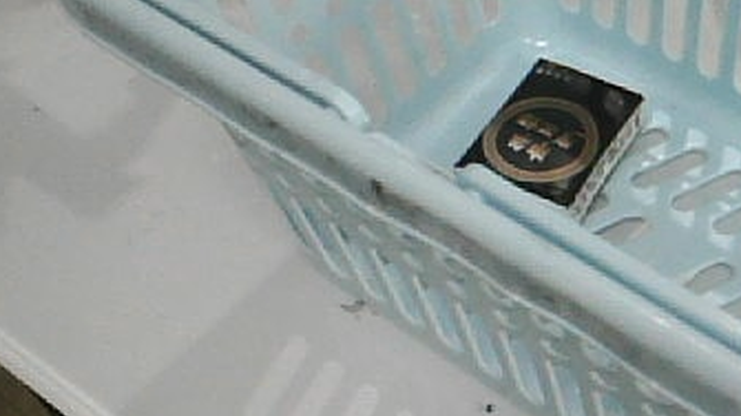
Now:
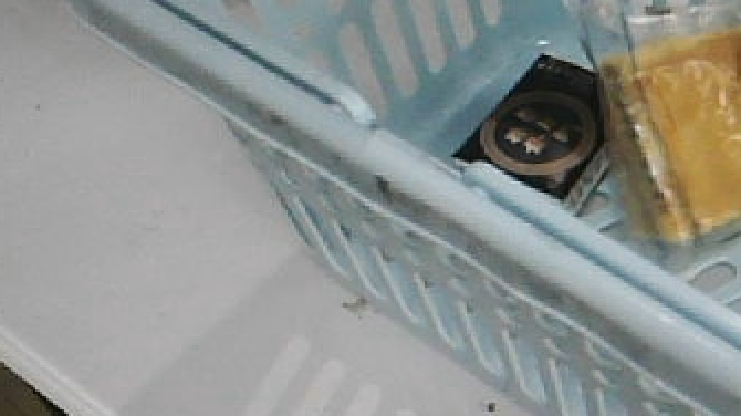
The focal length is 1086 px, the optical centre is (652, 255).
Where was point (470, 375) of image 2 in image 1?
[468, 376]
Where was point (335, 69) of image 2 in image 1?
[330, 72]
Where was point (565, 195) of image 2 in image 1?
[570, 202]
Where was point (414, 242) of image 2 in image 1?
[412, 245]
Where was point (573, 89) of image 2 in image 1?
[574, 94]
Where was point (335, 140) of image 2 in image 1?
[329, 142]
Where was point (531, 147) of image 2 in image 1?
[535, 154]
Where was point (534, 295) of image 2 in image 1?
[529, 297]
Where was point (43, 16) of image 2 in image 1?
[40, 18]
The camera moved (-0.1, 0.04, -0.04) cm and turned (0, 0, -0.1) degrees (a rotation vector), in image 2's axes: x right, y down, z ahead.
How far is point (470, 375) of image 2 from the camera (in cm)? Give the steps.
Same point in image 1: (468, 376)
Lens distortion: small
With the camera's turn undone = (468, 376) rotated by (0, 0, 0.1) degrees = (468, 376)
Parallax in x = 468 - 470 = -2 px, too small to triangulate
Depth ~ 43.2 cm
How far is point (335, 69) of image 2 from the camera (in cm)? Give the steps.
Same point in image 1: (330, 72)
Lens distortion: small
With the camera's turn undone = (330, 72) rotated by (0, 0, 0.1) degrees = (330, 71)
Parallax in x = 330 - 335 = -5 px, too small to triangulate
Depth ~ 43.1 cm
